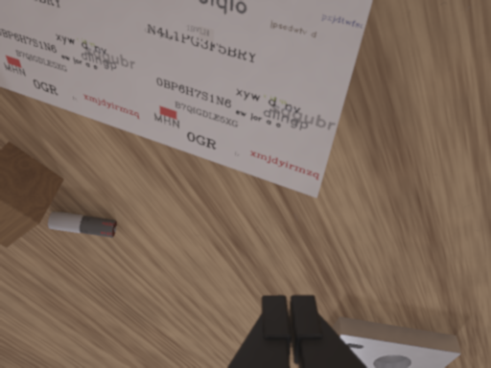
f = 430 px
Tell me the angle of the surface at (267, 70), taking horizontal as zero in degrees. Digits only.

20

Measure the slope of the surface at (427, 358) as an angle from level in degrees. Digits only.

0

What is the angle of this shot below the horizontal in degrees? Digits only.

47

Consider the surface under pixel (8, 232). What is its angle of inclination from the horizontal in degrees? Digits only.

0

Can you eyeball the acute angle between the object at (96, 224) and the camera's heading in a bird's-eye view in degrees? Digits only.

86

